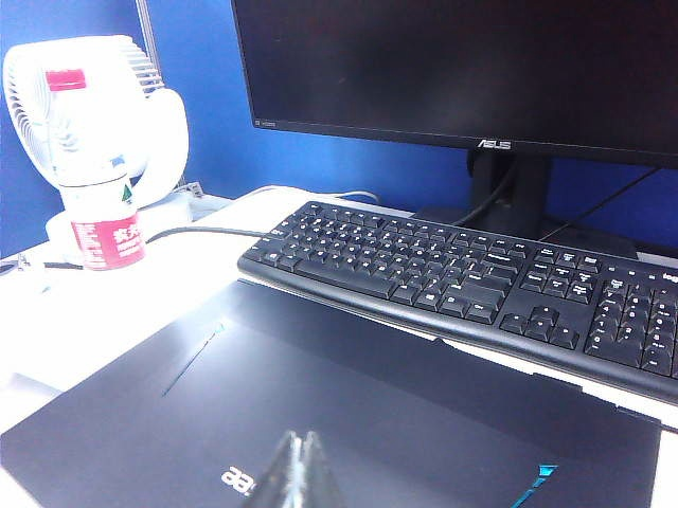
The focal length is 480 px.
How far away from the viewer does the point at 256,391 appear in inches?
13.23

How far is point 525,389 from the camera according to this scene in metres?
0.322

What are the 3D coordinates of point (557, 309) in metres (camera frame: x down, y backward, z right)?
(0.048, -0.407, 0.179)

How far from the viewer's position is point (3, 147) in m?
0.686

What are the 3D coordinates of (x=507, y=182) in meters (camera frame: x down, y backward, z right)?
(-0.071, -0.492, 0.166)

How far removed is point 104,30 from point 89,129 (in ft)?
1.304

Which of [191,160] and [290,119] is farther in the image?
[191,160]

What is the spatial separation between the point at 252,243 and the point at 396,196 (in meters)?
0.223

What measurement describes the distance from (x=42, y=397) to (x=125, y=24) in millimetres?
614

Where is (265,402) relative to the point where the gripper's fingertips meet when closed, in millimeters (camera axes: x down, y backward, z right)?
(64, -229, -45)

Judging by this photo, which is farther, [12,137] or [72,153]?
[12,137]

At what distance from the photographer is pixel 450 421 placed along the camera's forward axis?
302 mm

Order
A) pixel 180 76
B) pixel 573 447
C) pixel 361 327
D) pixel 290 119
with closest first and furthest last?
pixel 573 447 < pixel 361 327 < pixel 290 119 < pixel 180 76

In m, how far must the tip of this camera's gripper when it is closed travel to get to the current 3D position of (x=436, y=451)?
0.213

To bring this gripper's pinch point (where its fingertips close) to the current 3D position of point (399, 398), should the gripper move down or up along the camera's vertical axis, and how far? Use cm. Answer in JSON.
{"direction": "down", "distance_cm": 6.0}

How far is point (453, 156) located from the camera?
61.1 centimetres

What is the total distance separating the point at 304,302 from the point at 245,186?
1.518 feet

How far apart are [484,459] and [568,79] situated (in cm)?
29.7

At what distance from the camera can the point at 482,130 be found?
444mm

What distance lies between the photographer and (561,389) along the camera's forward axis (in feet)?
1.049

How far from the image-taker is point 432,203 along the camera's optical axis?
2.177 ft

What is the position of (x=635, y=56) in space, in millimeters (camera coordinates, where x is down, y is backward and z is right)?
(-145, -356, 214)

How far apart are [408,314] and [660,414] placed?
195mm

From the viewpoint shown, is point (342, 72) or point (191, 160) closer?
point (342, 72)

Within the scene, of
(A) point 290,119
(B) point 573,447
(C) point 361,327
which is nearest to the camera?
(B) point 573,447

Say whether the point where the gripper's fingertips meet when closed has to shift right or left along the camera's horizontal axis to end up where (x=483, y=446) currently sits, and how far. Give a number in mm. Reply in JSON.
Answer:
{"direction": "right", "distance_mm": 90}

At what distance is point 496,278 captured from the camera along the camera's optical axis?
1.473 ft
